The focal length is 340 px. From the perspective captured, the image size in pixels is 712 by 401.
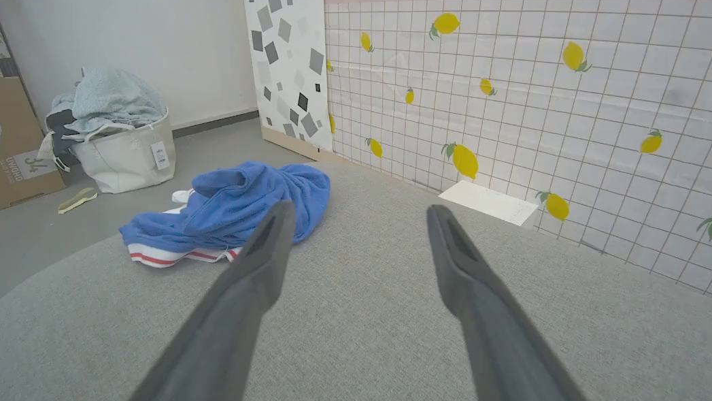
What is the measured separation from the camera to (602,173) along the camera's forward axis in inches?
26.62

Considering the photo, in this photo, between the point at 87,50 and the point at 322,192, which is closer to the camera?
the point at 322,192

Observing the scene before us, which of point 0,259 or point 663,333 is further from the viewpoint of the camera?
point 0,259

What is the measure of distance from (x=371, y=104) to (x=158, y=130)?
79.1cm

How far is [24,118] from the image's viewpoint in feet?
3.548

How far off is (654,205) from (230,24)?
6.050 ft

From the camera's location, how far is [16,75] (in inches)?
40.11

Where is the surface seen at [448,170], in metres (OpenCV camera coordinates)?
(0.256, -0.084, 0.939)

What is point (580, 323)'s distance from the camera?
0.260 m

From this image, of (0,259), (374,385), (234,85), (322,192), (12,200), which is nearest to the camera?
(374,385)

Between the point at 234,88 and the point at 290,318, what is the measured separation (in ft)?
5.970

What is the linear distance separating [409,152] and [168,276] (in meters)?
0.798

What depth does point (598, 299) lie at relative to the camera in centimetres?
28.1

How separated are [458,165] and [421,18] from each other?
0.390 meters

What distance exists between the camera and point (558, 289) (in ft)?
0.957

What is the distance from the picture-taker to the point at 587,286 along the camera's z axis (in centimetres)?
29.6

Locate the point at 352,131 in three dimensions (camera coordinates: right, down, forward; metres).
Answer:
(-0.015, -0.241, 1.150)

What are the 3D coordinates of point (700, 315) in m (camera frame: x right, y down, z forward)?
(0.273, 0.092, 0.265)

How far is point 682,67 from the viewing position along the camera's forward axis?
532 mm

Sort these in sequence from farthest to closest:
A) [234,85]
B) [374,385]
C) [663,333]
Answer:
[234,85] > [663,333] > [374,385]

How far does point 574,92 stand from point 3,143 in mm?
1714

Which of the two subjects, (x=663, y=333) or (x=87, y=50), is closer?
(x=663, y=333)

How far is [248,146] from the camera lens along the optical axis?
1.557 meters
